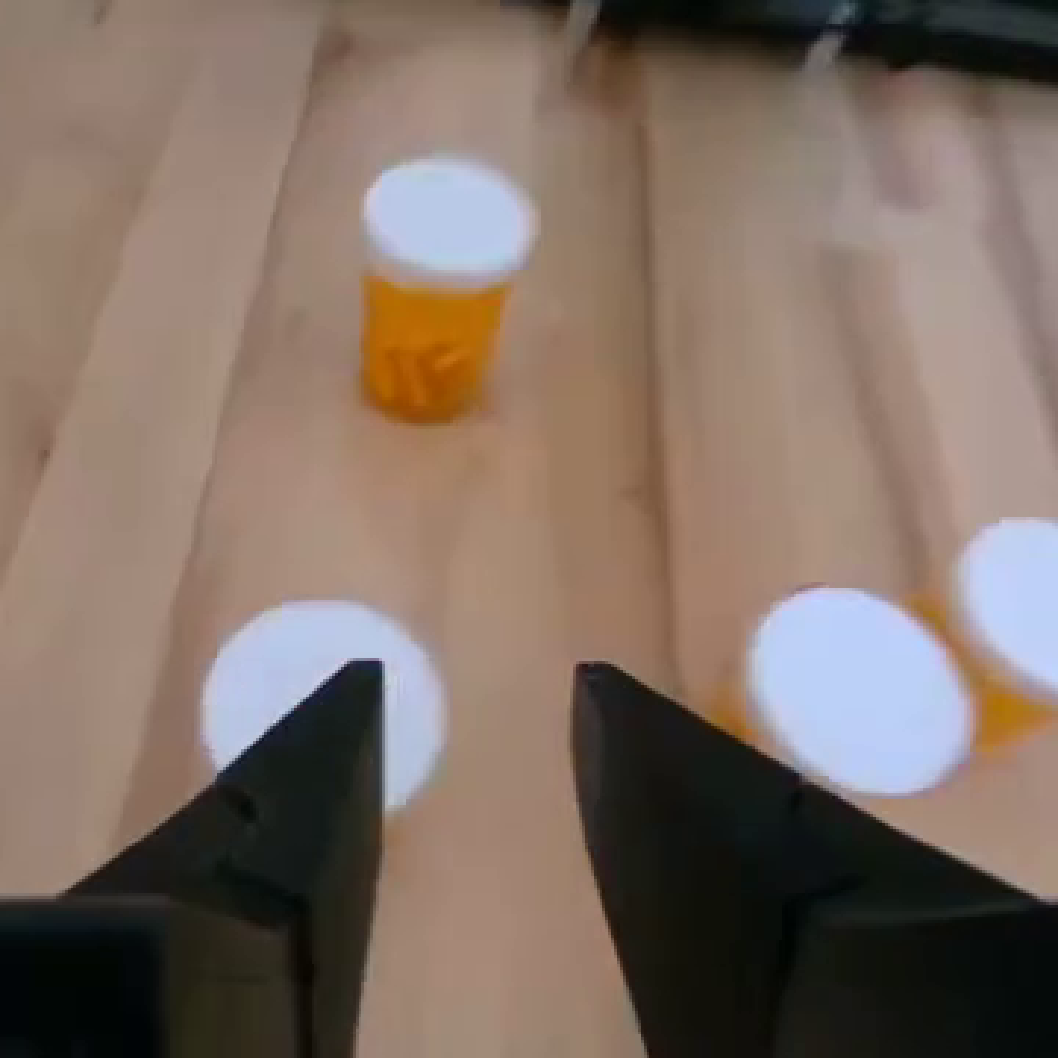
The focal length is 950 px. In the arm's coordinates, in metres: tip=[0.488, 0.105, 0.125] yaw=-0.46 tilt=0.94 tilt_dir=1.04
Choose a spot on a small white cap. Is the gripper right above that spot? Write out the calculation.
Small white cap: pixel (853, 677)
Going straight down, the gripper lands at: (396, 925)
Gap right in the image ~ 0.086 m
Gap up in the image ~ 0.036 m
Image right, in the arm's axes = (cos(yaw), sin(yaw)) = (cos(-0.46), sin(-0.46)) = (0.896, -0.444)
Image up, in the arm's axes = (-sin(yaw), cos(yaw)) = (0.444, 0.896)
Move = gap right * image right + gap up * image up = 0.086 * (0.896, -0.444) + 0.036 * (0.444, 0.896) = (0.093, -0.006) m
New position = tip + move = (0.488, 0.105) + (0.093, -0.006) = (0.581, 0.099) m
Distance to move = sqrt(0.093**2 + (-0.006)**2) = 0.093 m
Lined up (within 0.02 m)? 0.093 >= 0.02, so no
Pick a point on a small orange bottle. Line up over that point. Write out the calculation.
Small orange bottle: pixel (448, 210)
Going straight down, the gripper lands at: (396, 925)
Gap right in the image ~ 0.006 m
Gap up in the image ~ 0.165 m
Image right, in the arm's axes = (cos(yaw), sin(yaw)) = (cos(-0.46), sin(-0.46)) = (0.896, -0.444)
Image up, in the arm's axes = (-sin(yaw), cos(yaw)) = (0.444, 0.896)
Move = gap right * image right + gap up * image up = 0.006 * (0.896, -0.444) + 0.165 * (0.444, 0.896) = (0.079, 0.145) m
New position = tip + move = (0.488, 0.105) + (0.079, 0.145) = (0.567, 0.250) m
Distance to move = sqrt(0.079**2 + 0.145**2) = 0.165 m
Lined up before moving (within 0.02 m)? 0.165 >= 0.02, so no
